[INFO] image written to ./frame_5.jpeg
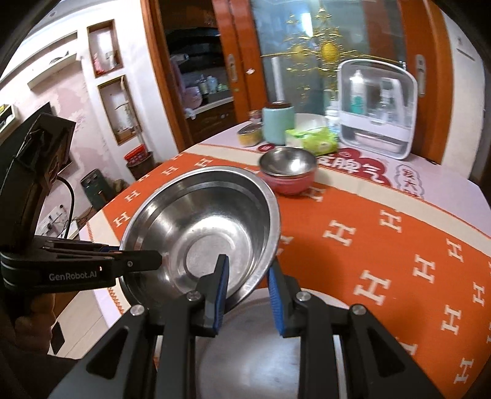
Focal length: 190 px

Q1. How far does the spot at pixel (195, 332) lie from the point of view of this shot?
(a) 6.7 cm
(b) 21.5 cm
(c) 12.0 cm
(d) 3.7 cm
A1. a

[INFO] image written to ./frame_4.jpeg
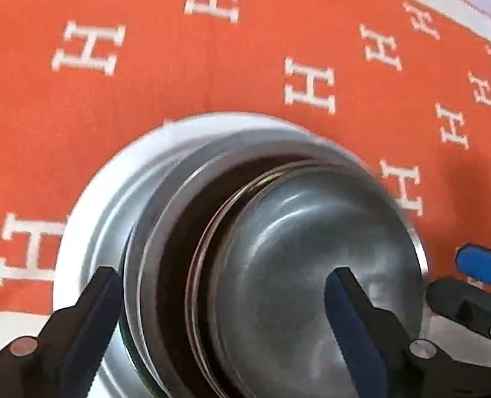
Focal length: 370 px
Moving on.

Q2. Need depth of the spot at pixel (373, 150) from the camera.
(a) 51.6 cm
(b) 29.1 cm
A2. b

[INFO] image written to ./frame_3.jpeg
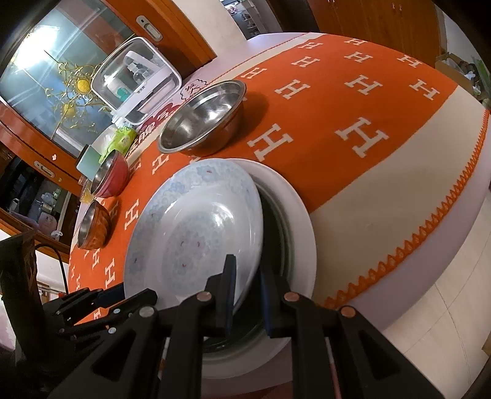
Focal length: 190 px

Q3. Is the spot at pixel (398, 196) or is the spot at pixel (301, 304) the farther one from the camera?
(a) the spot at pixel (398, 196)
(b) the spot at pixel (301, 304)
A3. a

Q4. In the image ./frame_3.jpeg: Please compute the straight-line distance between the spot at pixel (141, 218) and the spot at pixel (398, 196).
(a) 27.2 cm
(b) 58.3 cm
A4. a

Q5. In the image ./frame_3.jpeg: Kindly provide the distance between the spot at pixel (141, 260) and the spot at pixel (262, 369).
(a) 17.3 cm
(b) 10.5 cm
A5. a

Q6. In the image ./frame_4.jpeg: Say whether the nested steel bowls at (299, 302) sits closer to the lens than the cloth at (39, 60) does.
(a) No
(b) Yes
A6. b

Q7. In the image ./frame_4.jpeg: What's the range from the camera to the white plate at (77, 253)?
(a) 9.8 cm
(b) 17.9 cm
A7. b

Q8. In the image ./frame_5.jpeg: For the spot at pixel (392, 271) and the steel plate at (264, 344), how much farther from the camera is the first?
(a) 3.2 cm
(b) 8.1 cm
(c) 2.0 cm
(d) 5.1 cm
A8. a

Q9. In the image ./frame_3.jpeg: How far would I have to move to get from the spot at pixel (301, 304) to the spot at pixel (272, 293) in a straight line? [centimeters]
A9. 1.5 cm

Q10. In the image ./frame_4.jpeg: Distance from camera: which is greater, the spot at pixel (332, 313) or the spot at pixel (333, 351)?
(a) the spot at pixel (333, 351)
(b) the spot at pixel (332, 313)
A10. a

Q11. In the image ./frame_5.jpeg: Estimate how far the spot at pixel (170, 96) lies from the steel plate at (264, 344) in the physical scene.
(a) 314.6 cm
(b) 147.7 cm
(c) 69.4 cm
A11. b

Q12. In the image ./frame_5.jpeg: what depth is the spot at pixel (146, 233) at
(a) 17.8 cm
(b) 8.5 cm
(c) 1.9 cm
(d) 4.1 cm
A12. a

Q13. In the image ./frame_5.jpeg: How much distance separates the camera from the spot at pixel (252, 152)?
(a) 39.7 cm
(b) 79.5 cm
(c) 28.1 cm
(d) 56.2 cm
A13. d

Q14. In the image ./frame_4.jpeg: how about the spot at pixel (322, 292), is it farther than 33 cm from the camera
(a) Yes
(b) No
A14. b

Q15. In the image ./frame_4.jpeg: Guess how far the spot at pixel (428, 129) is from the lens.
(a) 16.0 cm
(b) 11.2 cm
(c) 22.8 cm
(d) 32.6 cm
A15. d

